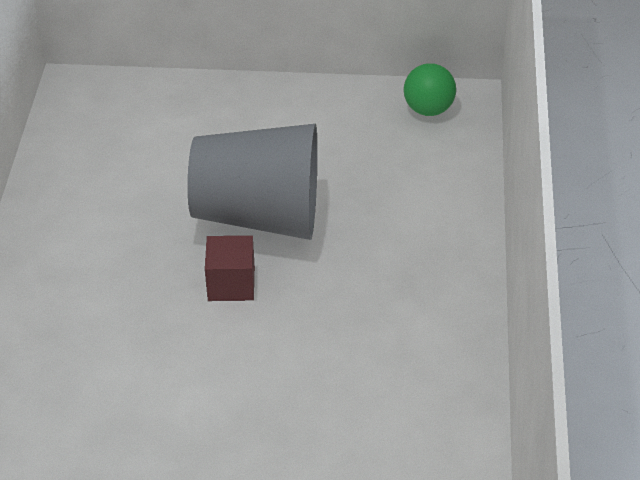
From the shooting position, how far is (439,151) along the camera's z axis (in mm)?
1155

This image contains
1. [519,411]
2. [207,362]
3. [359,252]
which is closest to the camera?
[519,411]

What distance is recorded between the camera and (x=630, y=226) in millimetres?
1096

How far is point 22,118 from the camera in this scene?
1.173 metres

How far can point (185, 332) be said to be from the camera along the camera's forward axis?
40.25 inches

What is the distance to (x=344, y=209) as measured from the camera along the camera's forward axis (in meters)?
1.109

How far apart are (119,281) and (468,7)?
0.362 m

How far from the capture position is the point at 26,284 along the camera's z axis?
3.468ft

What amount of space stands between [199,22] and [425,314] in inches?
13.22

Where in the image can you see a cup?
(256,179)

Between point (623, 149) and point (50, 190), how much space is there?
45.6cm

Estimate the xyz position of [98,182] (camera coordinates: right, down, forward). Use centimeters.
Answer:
(-17.4, -4.5, 113.4)

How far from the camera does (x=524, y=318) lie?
88.7cm

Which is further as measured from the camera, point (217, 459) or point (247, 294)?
point (247, 294)

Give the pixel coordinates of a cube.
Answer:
[230,268]

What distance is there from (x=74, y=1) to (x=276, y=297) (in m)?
0.328

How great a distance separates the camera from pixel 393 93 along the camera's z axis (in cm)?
120.7

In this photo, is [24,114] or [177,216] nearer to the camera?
[177,216]

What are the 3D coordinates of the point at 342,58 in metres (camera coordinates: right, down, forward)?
(0.019, -0.152, 1.214)
